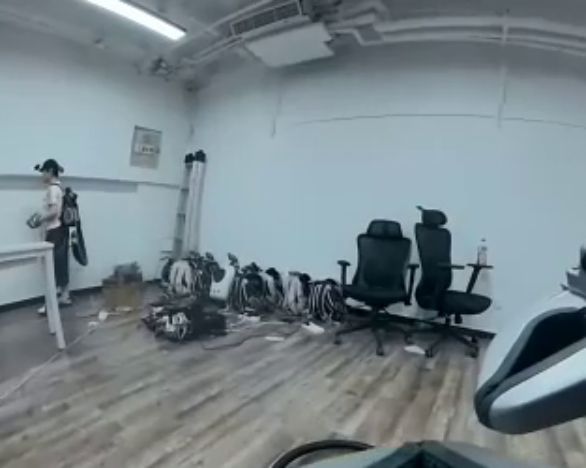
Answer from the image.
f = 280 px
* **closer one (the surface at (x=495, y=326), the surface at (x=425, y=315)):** surface at (x=495, y=326)
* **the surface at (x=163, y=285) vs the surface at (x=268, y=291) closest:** surface at (x=268, y=291)
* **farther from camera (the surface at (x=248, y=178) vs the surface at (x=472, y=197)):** surface at (x=248, y=178)
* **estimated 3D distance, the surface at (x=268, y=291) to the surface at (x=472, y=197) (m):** 2.40
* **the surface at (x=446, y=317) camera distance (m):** 2.17
